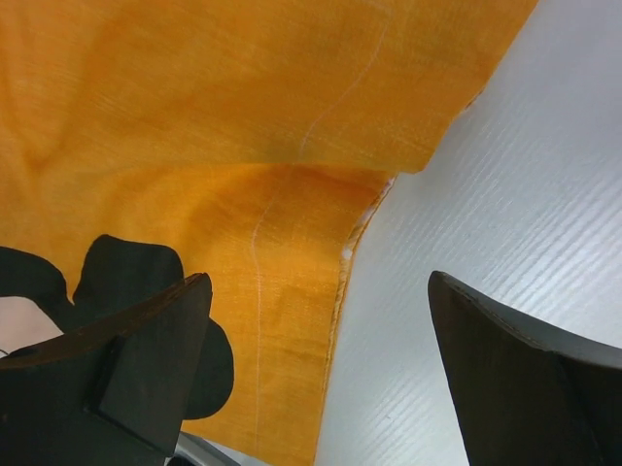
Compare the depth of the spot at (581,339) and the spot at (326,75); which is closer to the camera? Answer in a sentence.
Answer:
Between the spot at (581,339) and the spot at (326,75), the lens is nearest to the spot at (581,339).
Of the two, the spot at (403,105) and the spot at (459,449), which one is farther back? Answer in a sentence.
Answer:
In terms of distance to the camera, between the spot at (403,105) and the spot at (459,449) the larger belongs to the spot at (459,449).
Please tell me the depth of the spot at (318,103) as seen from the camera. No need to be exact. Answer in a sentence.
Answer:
The spot at (318,103) is at a depth of 181 millimeters.
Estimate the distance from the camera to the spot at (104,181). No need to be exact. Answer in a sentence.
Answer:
In this image, the depth of the spot at (104,181) is roughly 238 millimeters.
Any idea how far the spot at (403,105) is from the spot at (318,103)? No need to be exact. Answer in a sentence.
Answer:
The distance of the spot at (403,105) from the spot at (318,103) is about 40 millimeters.
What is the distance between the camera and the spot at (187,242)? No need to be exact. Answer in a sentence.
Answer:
From where the picture was taken, the spot at (187,242) is about 237 millimeters away.
